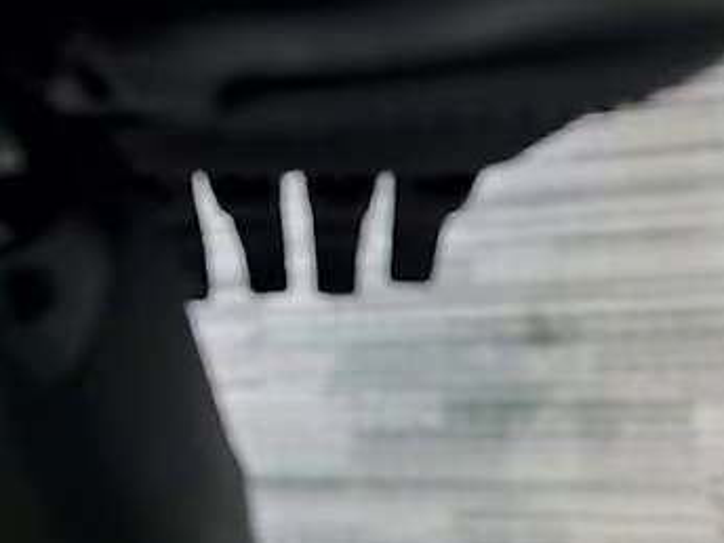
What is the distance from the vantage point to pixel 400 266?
13.1cm

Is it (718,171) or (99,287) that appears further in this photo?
(718,171)

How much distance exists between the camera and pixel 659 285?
1.982 feet

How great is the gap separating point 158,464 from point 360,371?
0.558m

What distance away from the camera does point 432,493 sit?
574 mm

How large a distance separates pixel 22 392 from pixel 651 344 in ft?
1.973

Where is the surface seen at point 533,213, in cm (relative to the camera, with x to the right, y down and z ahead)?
(17.3, -5.9, 65.8)

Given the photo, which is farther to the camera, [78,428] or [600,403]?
[600,403]

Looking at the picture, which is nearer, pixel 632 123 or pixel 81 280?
pixel 81 280

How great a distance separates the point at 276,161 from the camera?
0.222 ft

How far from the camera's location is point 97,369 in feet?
0.233

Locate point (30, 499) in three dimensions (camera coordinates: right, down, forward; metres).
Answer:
(-0.037, 0.026, 0.069)

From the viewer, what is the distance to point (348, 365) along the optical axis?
25.06 inches

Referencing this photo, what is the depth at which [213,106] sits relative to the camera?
5.8 cm

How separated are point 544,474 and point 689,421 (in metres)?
0.130

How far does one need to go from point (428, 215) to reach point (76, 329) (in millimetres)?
64

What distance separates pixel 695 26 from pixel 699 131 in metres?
0.683

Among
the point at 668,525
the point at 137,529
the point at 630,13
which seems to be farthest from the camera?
the point at 668,525

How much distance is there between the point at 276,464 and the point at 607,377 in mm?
321

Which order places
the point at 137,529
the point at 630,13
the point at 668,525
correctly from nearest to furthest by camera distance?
the point at 630,13
the point at 137,529
the point at 668,525

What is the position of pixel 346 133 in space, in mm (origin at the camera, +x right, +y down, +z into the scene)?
(-2, -14, 64)

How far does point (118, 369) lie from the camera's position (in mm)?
73

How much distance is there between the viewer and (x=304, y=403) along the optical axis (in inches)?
24.84
